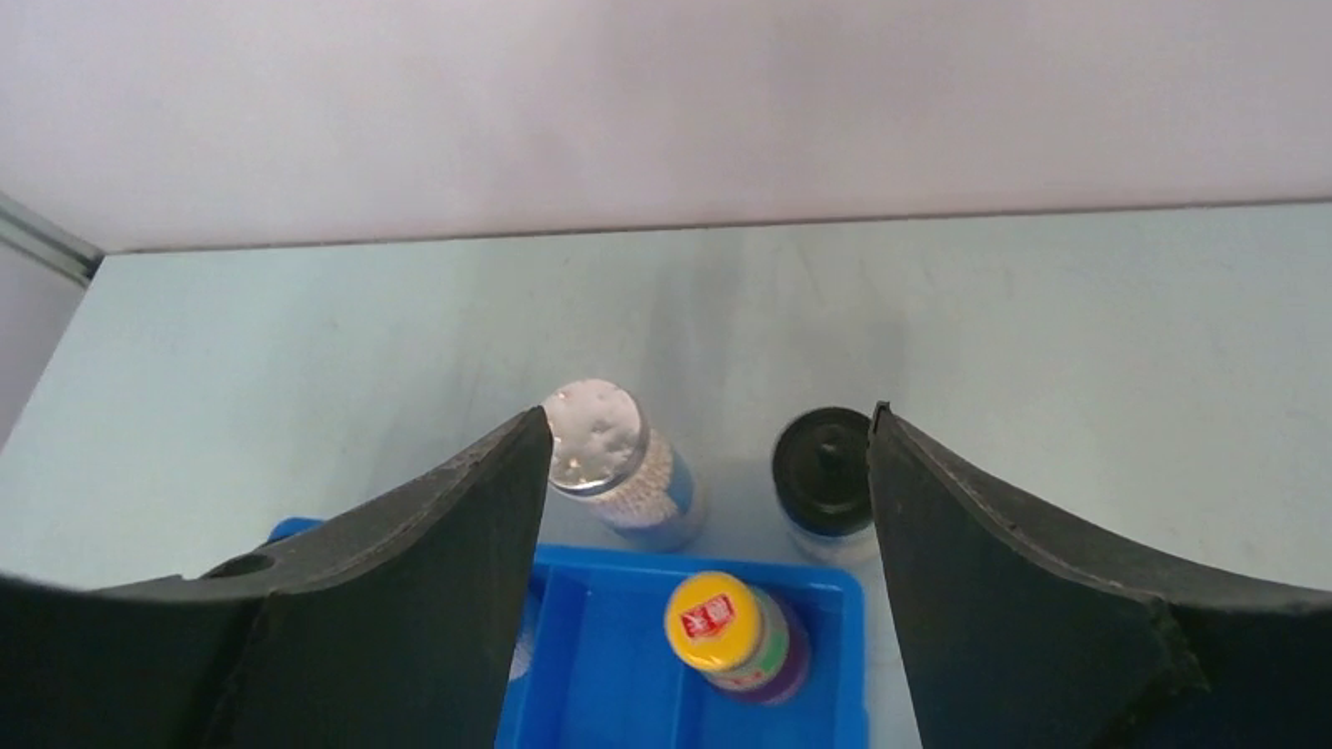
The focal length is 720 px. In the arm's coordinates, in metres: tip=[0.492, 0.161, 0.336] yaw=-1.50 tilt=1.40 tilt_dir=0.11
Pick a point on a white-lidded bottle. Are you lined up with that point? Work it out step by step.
White-lidded bottle: pixel (616, 466)
Going straight down, the gripper lands at: (823, 627)
Error right in the image ≈ -0.079 m
Error up in the image ≈ 0.055 m
Image right, in the arm's axes = (cos(yaw), sin(yaw)) = (cos(-1.50), sin(-1.50)) = (0.071, -0.997)
Image up, in the arm's axes = (-sin(yaw), cos(yaw)) = (0.997, 0.071)
Move = error right * image right + error up * image up = -0.079 * (0.071, -0.997) + 0.055 * (0.997, 0.071) = (0.049, 0.083) m
New position = tip + move = (0.492, 0.161) + (0.049, 0.083) = (0.541, 0.244) m
Distance to move = sqrt(0.049^2 + 0.083^2) = 0.096 m
Lined up (within 0.02 m)? 0.096 >= 0.02, so no
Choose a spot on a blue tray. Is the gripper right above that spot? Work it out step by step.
Blue tray: pixel (606, 691)
Going straight down, the gripper lands at: (823, 627)
Error right in the image ≈ -0.131 m
Error up in the image ≈ -0.032 m
Image right, in the arm's axes = (cos(yaw), sin(yaw)) = (cos(-1.50), sin(-1.50)) = (0.071, -0.997)
Image up, in the arm's axes = (-sin(yaw), cos(yaw)) = (0.997, 0.071)
Move = error right * image right + error up * image up = -0.131 * (0.071, -0.997) + (-0.032) * (0.997, 0.071) = (-0.041, 0.128) m
New position = tip + move = (0.492, 0.161) + (-0.041, 0.128) = (0.451, 0.289) m
Distance to move = sqrt((-0.041)^2 + 0.128^2) = 0.134 m
Lined up (within 0.02 m)? 0.134 >= 0.02, so no
